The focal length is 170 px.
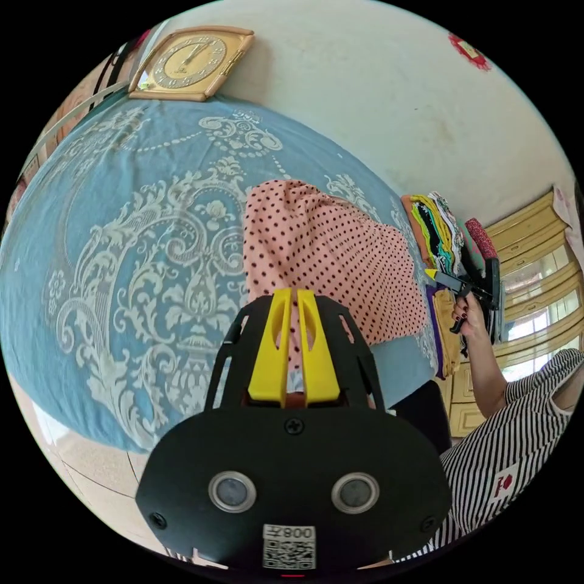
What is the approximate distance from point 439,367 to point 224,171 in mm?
1065

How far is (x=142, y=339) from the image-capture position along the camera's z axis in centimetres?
16.6

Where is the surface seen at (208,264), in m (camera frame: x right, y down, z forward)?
(-0.131, -0.051, 0.242)

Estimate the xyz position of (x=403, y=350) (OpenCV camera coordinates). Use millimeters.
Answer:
(340, 164, 446)

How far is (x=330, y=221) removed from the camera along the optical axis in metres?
0.39

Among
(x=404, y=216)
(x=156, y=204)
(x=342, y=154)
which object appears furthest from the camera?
(x=404, y=216)

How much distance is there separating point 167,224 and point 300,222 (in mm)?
238

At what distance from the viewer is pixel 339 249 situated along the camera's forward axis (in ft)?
1.24

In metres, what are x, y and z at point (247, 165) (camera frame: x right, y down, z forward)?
(-0.113, -0.327, 0.343)

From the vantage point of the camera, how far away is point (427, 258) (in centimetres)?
78.2

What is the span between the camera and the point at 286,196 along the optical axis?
31.9 centimetres

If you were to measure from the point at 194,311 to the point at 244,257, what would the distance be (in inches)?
4.46

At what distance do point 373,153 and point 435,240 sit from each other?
619 mm

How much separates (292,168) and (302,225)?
273 millimetres

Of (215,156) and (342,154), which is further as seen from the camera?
(342,154)

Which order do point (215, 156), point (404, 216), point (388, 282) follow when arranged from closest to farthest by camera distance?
point (215, 156), point (388, 282), point (404, 216)

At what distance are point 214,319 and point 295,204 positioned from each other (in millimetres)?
274

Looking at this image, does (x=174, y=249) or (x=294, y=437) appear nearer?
(x=294, y=437)

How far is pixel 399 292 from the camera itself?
47.1 cm

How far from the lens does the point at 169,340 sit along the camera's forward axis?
7.31 inches

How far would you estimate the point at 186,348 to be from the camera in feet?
0.64

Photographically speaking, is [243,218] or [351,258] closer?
[243,218]

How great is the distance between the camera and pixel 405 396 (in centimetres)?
41.2
